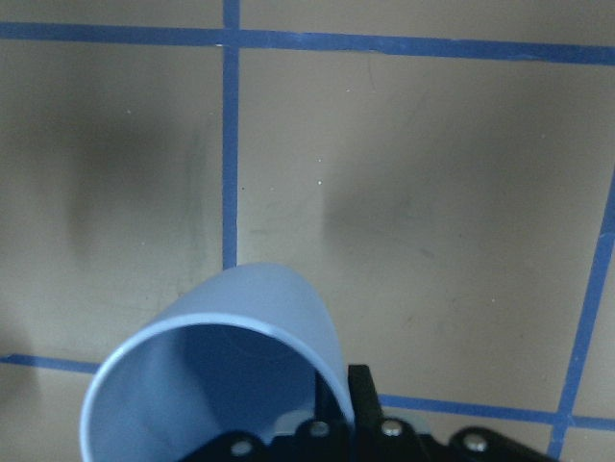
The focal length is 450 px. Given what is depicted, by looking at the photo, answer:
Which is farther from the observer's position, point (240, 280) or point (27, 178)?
point (27, 178)

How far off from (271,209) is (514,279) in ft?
0.53

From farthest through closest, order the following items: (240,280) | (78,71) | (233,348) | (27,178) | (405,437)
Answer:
(27,178)
(78,71)
(233,348)
(240,280)
(405,437)

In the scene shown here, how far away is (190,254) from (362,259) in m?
0.12

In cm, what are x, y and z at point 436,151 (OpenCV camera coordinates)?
(7.6, -4.8, 26.8)

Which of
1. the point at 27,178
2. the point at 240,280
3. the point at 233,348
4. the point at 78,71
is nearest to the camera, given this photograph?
the point at 240,280

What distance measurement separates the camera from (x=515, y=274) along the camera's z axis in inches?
11.20

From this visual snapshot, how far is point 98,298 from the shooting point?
321mm

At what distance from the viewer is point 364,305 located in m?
0.30

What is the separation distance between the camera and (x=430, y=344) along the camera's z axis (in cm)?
30.4

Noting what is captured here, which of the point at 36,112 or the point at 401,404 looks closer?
the point at 36,112

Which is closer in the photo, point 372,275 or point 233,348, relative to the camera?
point 233,348

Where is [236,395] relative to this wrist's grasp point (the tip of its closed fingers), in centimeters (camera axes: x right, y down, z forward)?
(-4.4, 1.6, 4.1)

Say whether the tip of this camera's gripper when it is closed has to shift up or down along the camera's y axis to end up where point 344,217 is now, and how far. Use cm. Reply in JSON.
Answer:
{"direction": "up", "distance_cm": 6.7}

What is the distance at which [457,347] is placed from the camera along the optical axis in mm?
303

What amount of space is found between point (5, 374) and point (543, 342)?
1.313 ft

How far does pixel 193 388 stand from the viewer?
18.9 cm

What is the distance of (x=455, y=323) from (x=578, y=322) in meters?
0.08

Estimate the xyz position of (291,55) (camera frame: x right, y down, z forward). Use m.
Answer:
(-0.010, -0.103, 0.261)

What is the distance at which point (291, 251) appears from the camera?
0.30m

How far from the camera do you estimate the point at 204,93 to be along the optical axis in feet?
0.90

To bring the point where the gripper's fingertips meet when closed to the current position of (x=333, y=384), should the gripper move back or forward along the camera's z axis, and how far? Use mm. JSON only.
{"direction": "back", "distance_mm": 32}

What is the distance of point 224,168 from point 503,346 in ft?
0.71

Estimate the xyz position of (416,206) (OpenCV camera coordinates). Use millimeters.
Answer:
(67, -15, 279)

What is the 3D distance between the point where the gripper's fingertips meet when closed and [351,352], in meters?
0.15

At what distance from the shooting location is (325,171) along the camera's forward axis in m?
0.28

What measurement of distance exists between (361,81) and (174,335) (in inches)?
6.86
